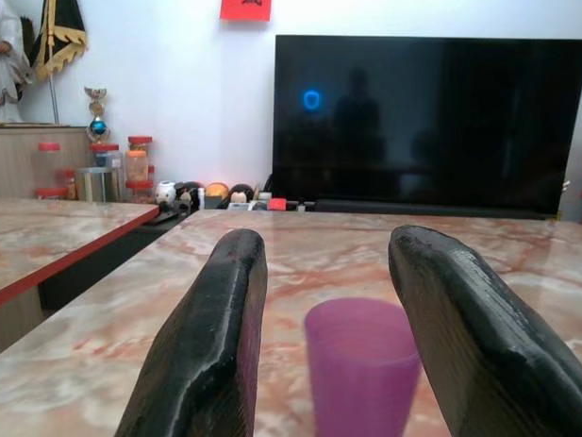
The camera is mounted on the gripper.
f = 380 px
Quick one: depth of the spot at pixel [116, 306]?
About 41.6cm.
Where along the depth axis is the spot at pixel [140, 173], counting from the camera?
About 145.2cm.
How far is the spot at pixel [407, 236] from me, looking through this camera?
About 9.4cm.
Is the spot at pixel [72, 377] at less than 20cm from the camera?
No.
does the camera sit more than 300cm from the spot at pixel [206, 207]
No.
